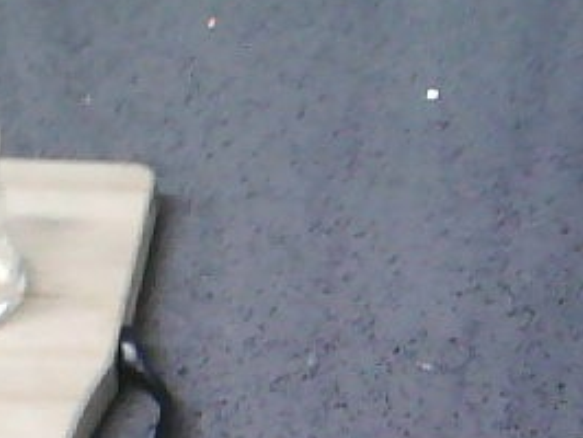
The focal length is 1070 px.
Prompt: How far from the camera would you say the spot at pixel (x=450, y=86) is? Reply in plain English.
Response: The estimated depth of the spot at pixel (x=450, y=86) from the camera is 19.4 inches.

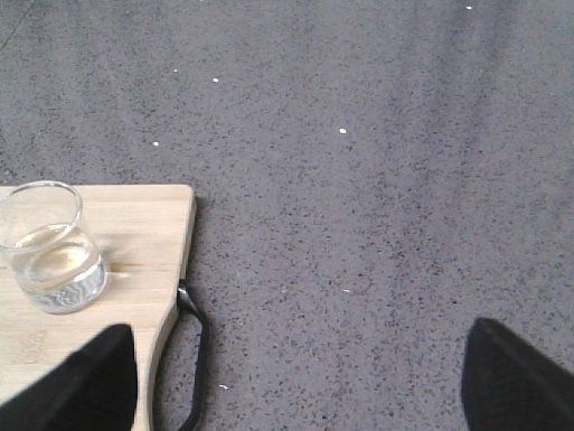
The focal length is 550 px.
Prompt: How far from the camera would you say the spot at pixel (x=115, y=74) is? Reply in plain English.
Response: The estimated depth of the spot at pixel (x=115, y=74) from the camera is 20.5 inches.

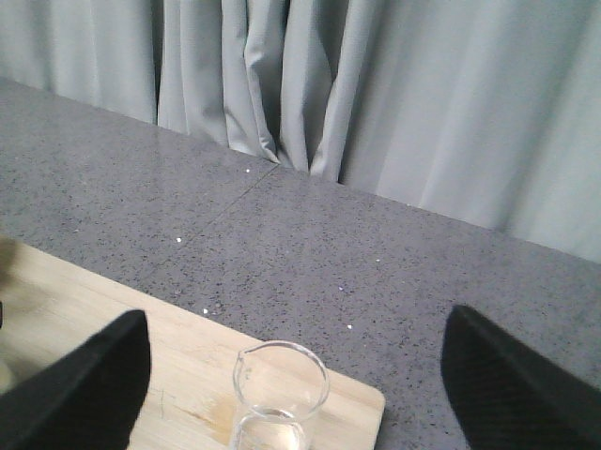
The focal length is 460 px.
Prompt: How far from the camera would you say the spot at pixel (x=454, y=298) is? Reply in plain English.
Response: The estimated depth of the spot at pixel (x=454, y=298) from the camera is 17.3 inches.

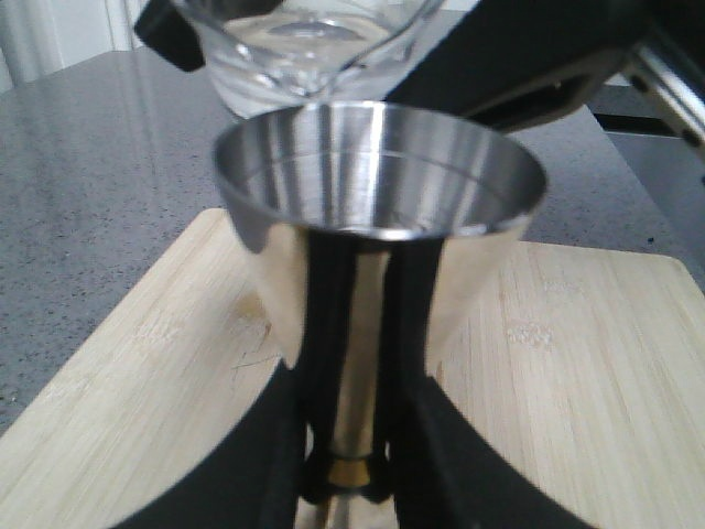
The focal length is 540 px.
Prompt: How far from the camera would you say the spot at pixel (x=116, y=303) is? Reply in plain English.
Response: The estimated depth of the spot at pixel (x=116, y=303) from the camera is 11.1 inches.

